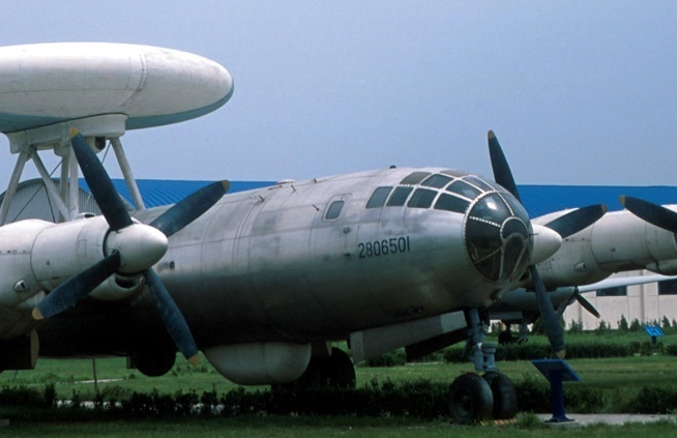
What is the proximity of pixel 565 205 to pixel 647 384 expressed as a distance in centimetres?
4994

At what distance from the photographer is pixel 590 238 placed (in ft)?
87.5

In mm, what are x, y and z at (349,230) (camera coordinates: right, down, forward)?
(180, 196, 20386)

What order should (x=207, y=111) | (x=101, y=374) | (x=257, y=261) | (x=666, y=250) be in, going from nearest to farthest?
(x=257, y=261), (x=666, y=250), (x=207, y=111), (x=101, y=374)

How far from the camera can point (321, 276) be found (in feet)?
67.4

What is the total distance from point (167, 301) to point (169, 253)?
3.50 m

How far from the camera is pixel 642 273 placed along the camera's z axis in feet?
213

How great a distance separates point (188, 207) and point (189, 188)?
49.0 metres

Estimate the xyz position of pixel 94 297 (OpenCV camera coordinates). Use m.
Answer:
(-4.37, 1.41, 20.93)

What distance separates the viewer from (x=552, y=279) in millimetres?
27251

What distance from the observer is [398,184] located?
20.6 metres

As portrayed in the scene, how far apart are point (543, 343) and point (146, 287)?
32.7 m

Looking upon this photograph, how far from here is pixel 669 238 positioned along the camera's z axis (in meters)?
26.2

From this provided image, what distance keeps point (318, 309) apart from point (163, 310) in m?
2.78

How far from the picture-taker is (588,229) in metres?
27.0

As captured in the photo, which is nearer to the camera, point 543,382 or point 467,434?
point 467,434

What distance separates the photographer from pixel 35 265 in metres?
20.1

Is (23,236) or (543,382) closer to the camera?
(23,236)

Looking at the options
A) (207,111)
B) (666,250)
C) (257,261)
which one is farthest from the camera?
(207,111)

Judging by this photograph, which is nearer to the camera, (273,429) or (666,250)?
(273,429)

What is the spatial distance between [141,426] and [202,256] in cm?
347

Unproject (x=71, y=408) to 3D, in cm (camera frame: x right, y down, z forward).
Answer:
(-630, 448, 2752)

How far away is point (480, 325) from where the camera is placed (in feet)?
67.7
